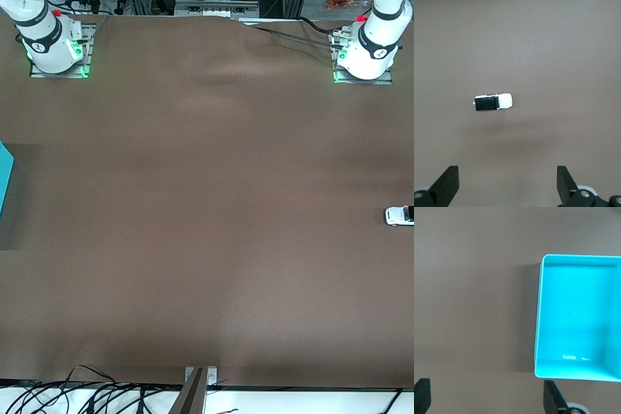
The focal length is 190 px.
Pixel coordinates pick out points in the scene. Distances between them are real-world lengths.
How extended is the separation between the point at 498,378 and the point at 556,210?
21.02 inches

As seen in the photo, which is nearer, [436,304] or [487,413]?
[436,304]

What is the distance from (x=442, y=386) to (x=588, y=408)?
0.49 meters

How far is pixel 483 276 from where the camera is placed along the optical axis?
57.1 cm

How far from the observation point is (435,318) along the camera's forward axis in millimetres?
586

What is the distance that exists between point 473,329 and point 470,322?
0.02 meters

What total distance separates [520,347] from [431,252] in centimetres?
39.4

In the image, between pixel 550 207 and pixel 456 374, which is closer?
pixel 550 207

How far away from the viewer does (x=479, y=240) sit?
1.816ft

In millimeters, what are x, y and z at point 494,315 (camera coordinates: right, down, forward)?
(-71, 16, 591)

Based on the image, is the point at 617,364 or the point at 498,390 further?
the point at 498,390

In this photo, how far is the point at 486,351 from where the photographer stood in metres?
0.61

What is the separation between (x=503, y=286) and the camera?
57.8cm

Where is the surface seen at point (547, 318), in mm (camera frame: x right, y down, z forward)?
(92, 25, 601)

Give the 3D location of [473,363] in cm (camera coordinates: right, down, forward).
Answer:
(-14.3, 17.2, 61.4)

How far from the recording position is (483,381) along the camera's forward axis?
625 mm

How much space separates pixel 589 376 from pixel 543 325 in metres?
0.19

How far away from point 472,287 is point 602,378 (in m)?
0.44

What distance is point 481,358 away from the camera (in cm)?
61.3

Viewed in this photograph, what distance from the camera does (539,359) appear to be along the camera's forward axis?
62.2cm

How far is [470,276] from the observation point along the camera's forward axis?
569mm
